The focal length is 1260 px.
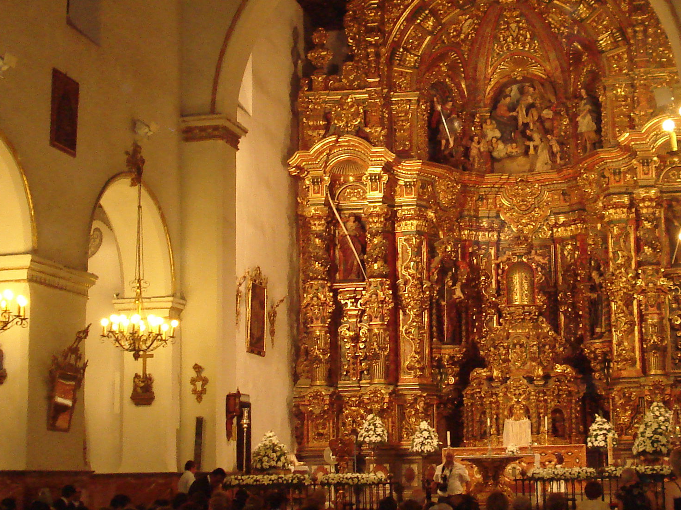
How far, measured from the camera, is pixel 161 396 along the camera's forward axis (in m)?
16.4

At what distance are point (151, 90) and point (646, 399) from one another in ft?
33.9

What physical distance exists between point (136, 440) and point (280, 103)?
9197mm

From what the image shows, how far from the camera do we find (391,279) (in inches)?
930

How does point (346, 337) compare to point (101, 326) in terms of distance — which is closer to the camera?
point (101, 326)

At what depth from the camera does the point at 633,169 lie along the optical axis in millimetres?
22721

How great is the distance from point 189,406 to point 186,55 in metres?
4.90

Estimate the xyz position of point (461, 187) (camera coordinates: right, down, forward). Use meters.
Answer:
(2.41, -1.35, 24.97)

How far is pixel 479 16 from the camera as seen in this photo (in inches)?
969

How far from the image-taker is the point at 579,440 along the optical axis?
23258mm

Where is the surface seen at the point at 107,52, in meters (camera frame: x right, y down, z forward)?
(-2.85, -2.48, 15.66)

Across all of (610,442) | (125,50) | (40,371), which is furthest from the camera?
(610,442)

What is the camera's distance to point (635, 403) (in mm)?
21798

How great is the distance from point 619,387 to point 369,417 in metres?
4.46

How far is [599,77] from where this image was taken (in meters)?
24.1

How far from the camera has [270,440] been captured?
704 inches

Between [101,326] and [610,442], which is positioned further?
[610,442]

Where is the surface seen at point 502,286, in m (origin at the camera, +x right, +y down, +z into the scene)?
(3.19, 0.63, 24.71)

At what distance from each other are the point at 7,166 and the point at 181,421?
473 centimetres

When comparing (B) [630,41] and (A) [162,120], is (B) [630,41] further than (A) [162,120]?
Yes

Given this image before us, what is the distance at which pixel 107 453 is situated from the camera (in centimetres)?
1695

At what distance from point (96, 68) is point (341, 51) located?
9.91 meters

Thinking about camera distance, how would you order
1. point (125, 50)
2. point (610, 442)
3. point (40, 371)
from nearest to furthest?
1. point (40, 371)
2. point (125, 50)
3. point (610, 442)
